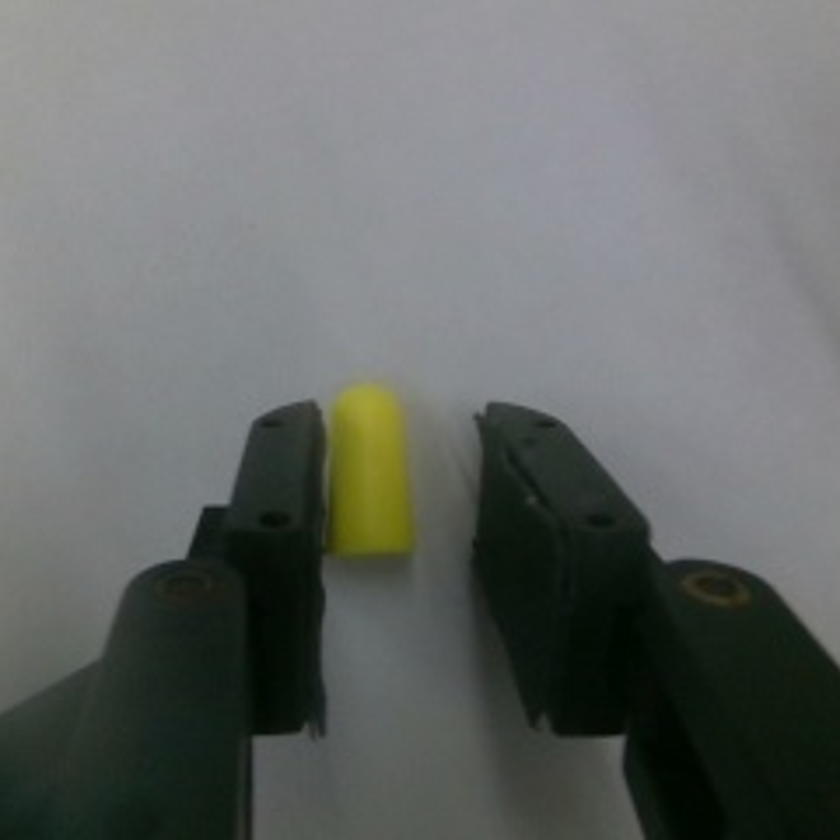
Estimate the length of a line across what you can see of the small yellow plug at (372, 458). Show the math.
True size ~ 2.3 cm
Opposite edges: (372, 383), (372, 554)
Apparent size = 554 - 383 = 171 px
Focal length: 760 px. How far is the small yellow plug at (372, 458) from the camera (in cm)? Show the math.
Distance from the camera = focal length * true size / apparent size = 760 * 2.3 / 171 = 10.2 cm
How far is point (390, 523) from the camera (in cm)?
9.5
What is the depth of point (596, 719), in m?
0.07
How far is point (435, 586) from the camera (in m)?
0.11
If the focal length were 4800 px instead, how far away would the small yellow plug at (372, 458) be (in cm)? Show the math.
Distance from the camera = focal length * true size / apparent size = 4800 * 2.3 / 171 = 64.6 cm
